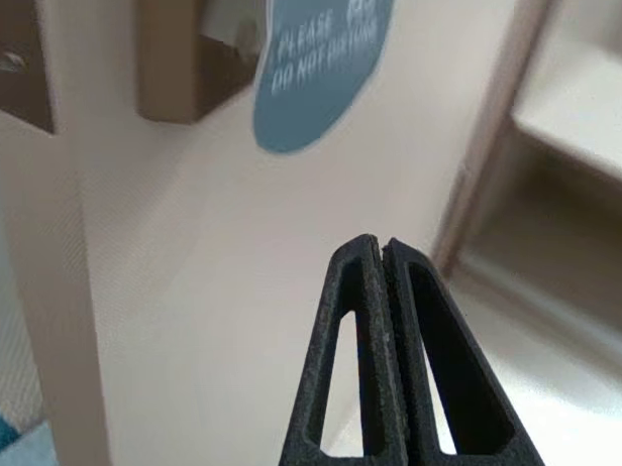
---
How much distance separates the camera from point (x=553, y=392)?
49.4 inches
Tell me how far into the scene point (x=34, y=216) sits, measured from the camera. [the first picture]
9.7 inches
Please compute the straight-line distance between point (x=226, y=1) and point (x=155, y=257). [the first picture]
4.8 inches
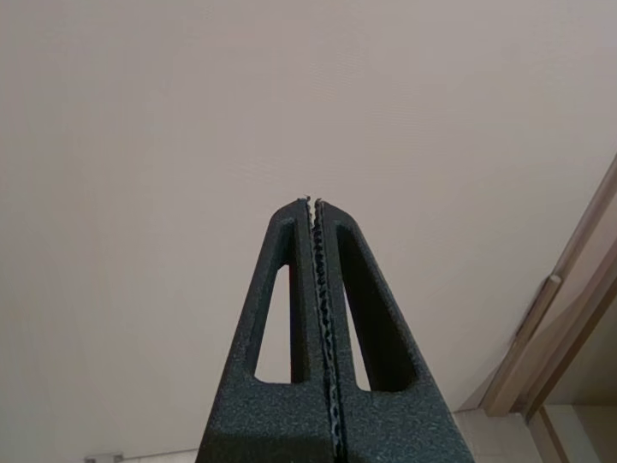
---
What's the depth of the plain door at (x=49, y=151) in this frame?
15.2 inches
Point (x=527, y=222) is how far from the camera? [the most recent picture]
23.1 inches
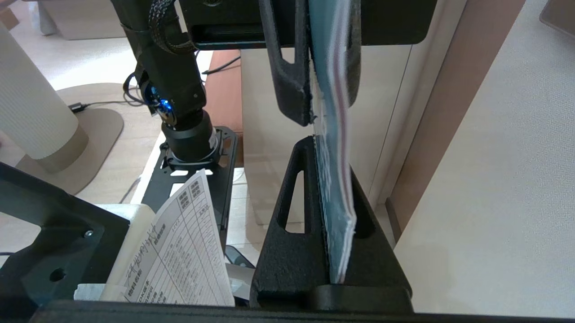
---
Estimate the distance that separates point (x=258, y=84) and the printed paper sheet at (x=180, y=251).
17.1 inches
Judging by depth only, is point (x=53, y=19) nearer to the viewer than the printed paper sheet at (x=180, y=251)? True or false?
false
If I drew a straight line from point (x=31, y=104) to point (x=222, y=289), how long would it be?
49.4 inches
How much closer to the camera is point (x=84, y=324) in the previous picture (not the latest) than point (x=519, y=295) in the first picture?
32.5 inches
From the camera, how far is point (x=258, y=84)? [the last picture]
24.4 inches
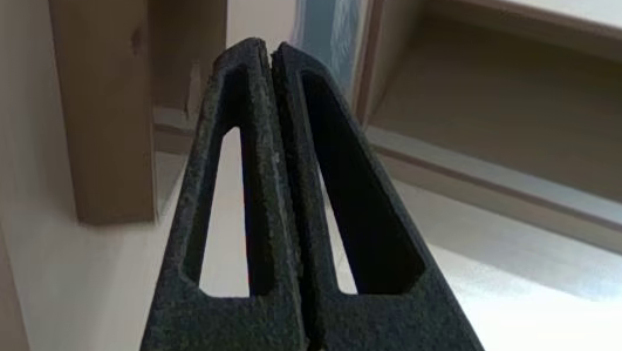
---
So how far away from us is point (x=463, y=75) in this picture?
62.1 inches
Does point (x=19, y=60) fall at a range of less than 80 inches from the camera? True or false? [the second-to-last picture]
true
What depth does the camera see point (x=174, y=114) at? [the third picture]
17.1 inches
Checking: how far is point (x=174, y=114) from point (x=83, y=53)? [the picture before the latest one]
89.0 inches
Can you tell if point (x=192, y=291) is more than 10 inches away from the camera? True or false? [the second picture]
true
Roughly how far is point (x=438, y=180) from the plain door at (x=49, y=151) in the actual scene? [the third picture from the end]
13.0 inches
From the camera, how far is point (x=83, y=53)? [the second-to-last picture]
82.9 inches
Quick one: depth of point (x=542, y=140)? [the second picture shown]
20.2 inches
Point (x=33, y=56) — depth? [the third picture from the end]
13.4 inches
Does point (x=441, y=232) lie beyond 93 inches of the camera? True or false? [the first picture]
false
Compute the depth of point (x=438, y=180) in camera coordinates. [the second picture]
20.2 inches
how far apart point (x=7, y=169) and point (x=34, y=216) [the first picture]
0.8 inches
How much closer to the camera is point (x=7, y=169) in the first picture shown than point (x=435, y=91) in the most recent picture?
50.7 inches
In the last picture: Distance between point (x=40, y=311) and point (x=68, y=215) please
0.9 inches
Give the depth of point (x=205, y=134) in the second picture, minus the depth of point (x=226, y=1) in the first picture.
7.7 inches
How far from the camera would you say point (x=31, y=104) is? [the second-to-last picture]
44.6 inches
